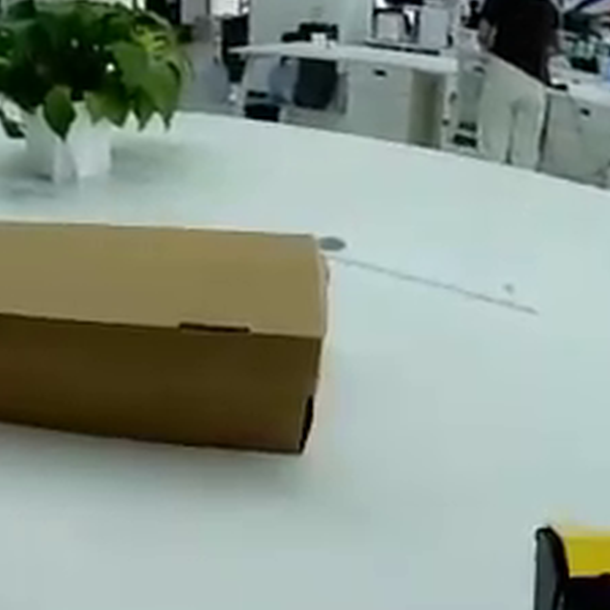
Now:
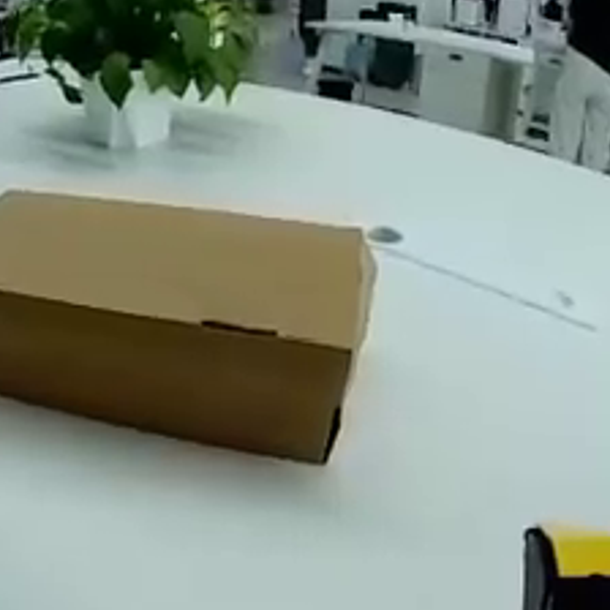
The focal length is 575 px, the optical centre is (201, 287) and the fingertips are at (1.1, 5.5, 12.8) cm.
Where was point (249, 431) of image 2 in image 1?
[225, 429]
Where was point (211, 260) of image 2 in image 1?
[174, 271]
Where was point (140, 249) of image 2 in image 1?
[108, 265]
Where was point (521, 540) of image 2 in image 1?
[531, 540]
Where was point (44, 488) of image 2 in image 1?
[33, 499]
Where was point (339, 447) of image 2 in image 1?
[312, 438]
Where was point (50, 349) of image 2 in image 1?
[29, 366]
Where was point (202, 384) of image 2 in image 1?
[177, 387]
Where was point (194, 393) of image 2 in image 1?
[170, 396]
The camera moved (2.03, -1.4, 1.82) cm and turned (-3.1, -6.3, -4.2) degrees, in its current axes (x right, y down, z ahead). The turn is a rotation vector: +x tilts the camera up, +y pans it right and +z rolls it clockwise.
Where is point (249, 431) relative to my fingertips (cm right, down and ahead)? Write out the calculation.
In image 1: (225, 429)
Lens distortion: small
Without the rotation = (225, 429) rotated by (3.1, 6.3, 4.2) degrees = (279, 401)
Parallax in x = 279 − 249 = 30 px
Pixels from centre = 279 − 201 = 78 px
Depth = (focal length × move right − pixels from centre × move ahead) ÷ parallax = (575 × 2.03 − 78 × 1.82) ÷ 30 = (1167.25 − 141.96) ÷ 30 = 1025.29 ÷ 30 = 34.2 cm
Right of the camera ≈ 2.9 cm
Down from the camera ≈ 8.8 cm
Offset = (right, down, depth) − fingertips = (2.9, 8.8, 34.2) − (1.1, 5.5, 12.8) = (1.8, 3.3, 21.4) cm
Is that point where the fingertips would close? no
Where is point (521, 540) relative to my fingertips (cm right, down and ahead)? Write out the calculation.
In image 1: (531, 540)
Lens distortion: too large to triangulate
Depth ≈ 27.1 cm
Right of the camera ≈ 18.4 cm
Down from the camera ≈ 14.6 cm
Offset = (right, down, depth) − fingertips = (18.4, 14.6, 27.1) − (1.1, 5.5, 12.8) = (17.3, 9.1, 14.3) cm
Is that point where the fingertips would close? no
